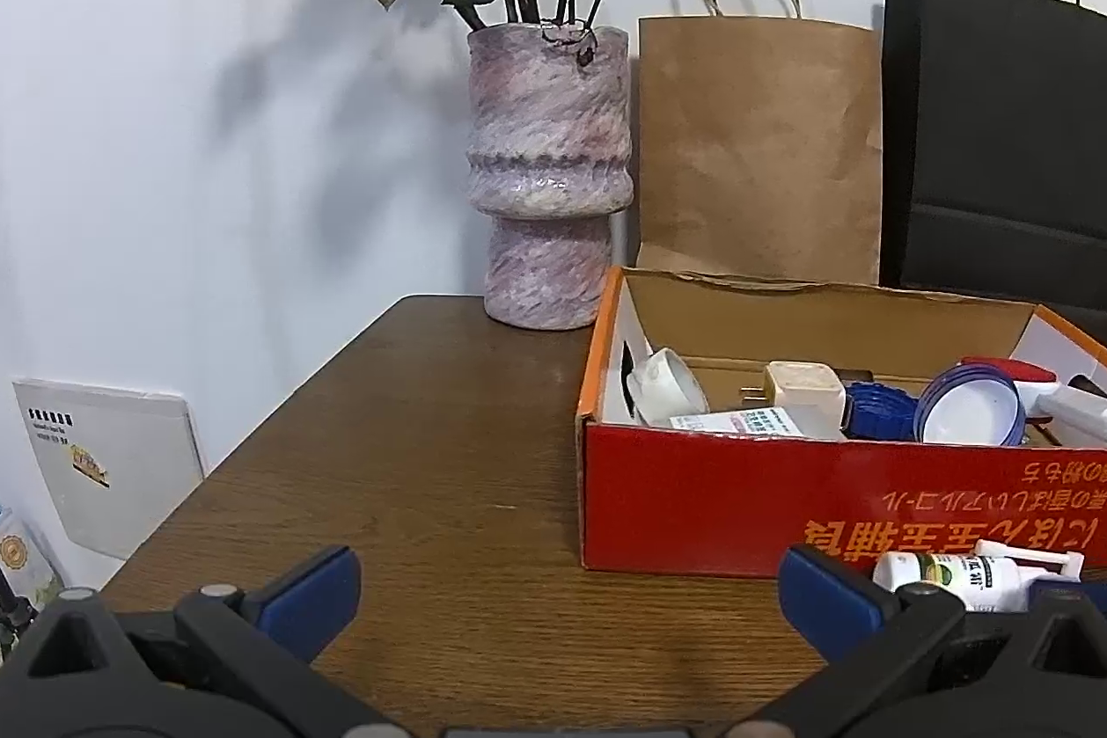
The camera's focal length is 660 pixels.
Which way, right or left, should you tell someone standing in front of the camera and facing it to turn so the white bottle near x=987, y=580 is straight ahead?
left
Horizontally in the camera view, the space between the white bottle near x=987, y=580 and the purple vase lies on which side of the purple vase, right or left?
right
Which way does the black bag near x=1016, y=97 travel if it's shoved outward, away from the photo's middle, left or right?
right
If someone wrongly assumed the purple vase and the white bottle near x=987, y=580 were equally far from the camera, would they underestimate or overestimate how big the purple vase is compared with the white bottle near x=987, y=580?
underestimate
